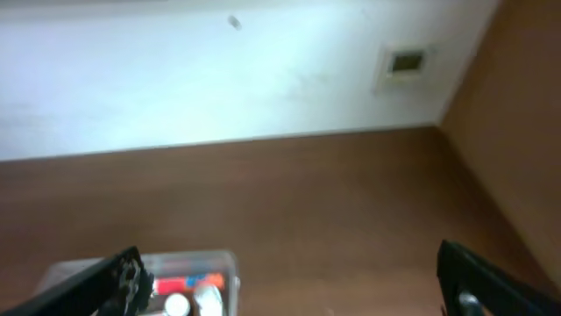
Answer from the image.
Seen from the camera, of the small wall plate at (405,62) and the blurred container at (230,262) the further one is the small wall plate.
The white wall at (219,79) is at a depth of 671 mm.
A straight line from the white wall at (219,79) to the blurred container at (230,262) would be 411 mm long.
The spot at pixel (368,145) appears at a camera distance of 802 mm.
Between the spot at pixel (65,203) and the spot at pixel (557,180), the nearer to the camera turns out to be the spot at pixel (557,180).
In this image, the depth of the spot at pixel (283,182) is roughly 717 mm.
Seen from the camera, the spot at pixel (181,197) lies at a depth of 689 mm.
Judging by eye, the spot at pixel (255,15) is 574 mm from the camera.
